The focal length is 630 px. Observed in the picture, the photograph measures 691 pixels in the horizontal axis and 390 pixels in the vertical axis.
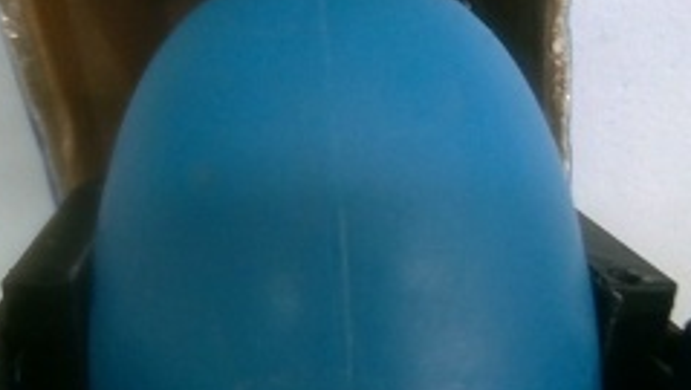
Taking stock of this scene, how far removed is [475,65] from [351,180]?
0.025m

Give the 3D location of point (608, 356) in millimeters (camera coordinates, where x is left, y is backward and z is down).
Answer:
(-32, -83, 20)

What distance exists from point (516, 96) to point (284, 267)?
0.038 meters

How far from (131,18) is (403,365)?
162 mm

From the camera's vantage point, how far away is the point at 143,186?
0.239ft

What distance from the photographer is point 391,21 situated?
82mm

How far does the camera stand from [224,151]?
71 millimetres

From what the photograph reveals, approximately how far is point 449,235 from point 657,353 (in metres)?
0.034

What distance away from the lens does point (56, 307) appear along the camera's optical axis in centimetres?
7.0

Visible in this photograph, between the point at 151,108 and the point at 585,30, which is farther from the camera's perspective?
the point at 585,30

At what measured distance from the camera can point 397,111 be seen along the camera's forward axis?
7.5 cm

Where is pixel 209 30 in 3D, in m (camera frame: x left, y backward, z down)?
(0.018, -0.082, -0.022)

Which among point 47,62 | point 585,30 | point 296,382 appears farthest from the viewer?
point 585,30

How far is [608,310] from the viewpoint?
0.270ft

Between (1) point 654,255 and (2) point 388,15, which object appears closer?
(2) point 388,15

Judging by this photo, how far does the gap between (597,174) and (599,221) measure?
0.91 inches

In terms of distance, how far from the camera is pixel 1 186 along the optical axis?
0.922ft

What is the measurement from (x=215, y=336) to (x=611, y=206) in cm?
28.2

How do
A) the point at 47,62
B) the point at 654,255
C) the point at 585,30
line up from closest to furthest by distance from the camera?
the point at 47,62, the point at 585,30, the point at 654,255

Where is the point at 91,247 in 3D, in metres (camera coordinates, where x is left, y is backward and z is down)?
(0.033, -0.078, 0.007)

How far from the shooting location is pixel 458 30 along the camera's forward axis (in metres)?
0.086

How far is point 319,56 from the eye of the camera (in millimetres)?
77
